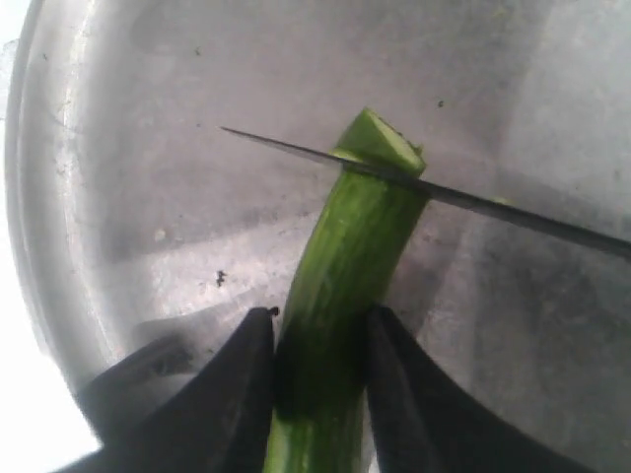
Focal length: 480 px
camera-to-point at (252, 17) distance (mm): 135
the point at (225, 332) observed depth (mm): 135
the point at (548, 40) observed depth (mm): 134
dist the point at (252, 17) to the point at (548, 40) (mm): 81
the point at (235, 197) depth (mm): 135
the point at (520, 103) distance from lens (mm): 134
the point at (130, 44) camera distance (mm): 133
